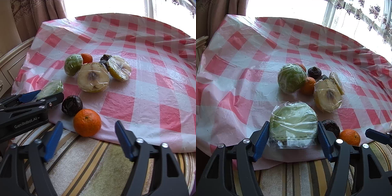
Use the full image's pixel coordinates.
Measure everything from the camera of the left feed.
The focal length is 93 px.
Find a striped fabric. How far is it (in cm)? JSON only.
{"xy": [89, 165], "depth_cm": 9.5}
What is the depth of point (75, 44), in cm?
36.9
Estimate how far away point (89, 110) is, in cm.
13.2
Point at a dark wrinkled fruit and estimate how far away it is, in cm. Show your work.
Location: (72, 107)
Opposite edges: (63, 112), (80, 98)
Apparent size = sqrt((80 - 63)**2 + (112 - 98)**2) = 22 px
Physical size ~ 3.8 cm
Depth = focal length * physical size / apparent size = 93 * 3.8 / 22 = 16.1 cm
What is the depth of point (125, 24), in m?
0.385
